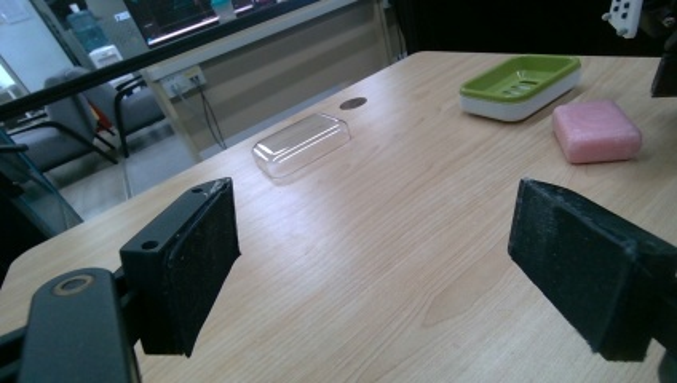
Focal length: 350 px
Q: Camera-to-point (494,240) range?
A: 0.52 m B: 0.15 m C: 0.28 m D: 0.98 m
A: C
Q: How far back from the lens is point (529,59)?
A: 0.46 m B: 0.30 m
A: A
Q: Roughly how much farther back than point (506,93) is point (216,101)?
A: 2.38 m B: 1.19 m C: 0.59 m
A: B
Q: I need to know which of point (498,166) and point (369,31) is farther from the camera.
A: point (369,31) B: point (498,166)
A: A
Q: Quick one: depth of point (3,211)?
A: 0.47 m B: 1.74 m C: 0.91 m
A: C
